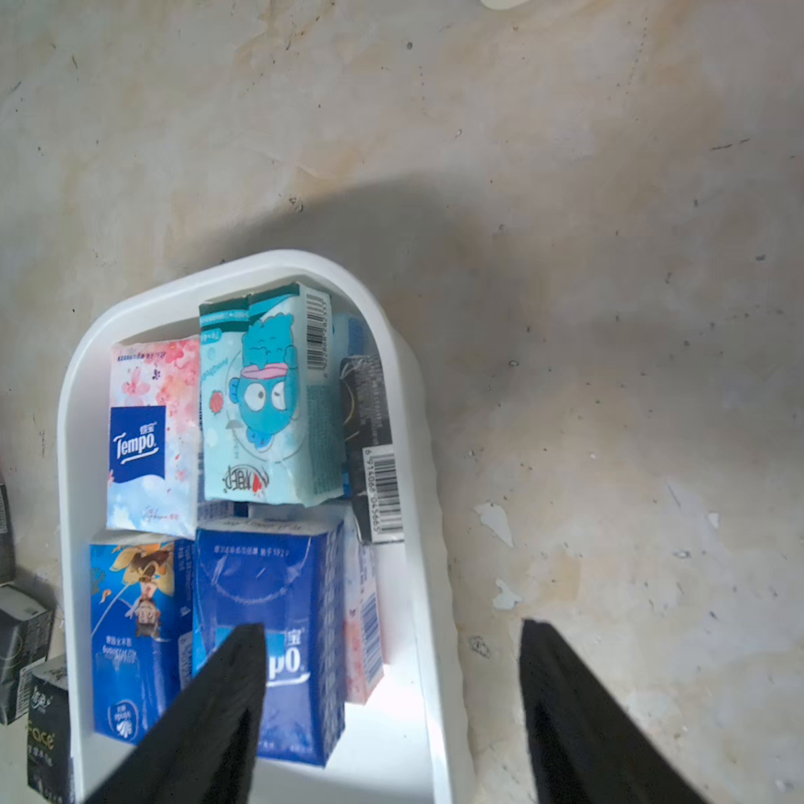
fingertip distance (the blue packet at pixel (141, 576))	12 cm.
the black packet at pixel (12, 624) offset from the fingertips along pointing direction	12 cm.
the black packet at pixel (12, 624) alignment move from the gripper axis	Left: 22 cm and down: 15 cm.
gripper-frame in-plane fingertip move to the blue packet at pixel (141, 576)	Left: 9 cm and down: 5 cm.
